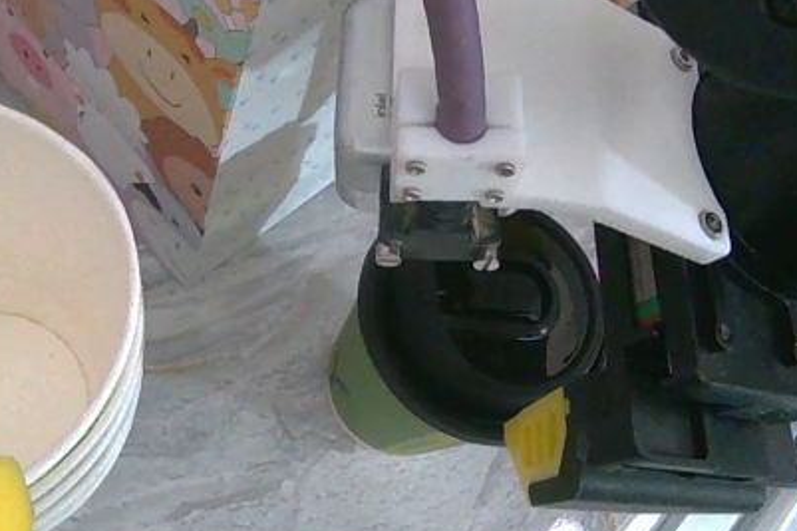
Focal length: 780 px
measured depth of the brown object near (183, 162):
26.7 cm
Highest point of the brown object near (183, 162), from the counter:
10.8 cm
